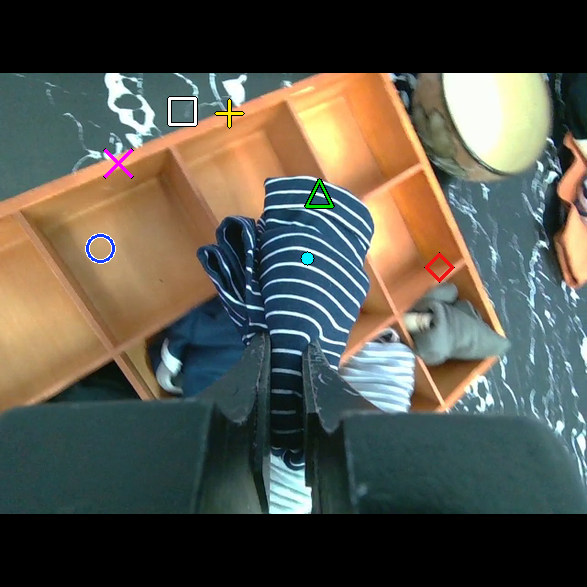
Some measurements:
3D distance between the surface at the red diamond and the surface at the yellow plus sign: 19.9 cm
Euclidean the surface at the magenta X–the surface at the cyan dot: 12.4 cm
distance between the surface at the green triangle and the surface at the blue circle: 15.2 cm
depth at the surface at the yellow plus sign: 21.2 cm
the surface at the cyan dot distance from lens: 14.0 cm
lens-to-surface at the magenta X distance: 18.9 cm
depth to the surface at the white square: 24.8 cm
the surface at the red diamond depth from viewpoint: 29.6 cm
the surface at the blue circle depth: 22.4 cm
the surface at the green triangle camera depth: 15.2 cm
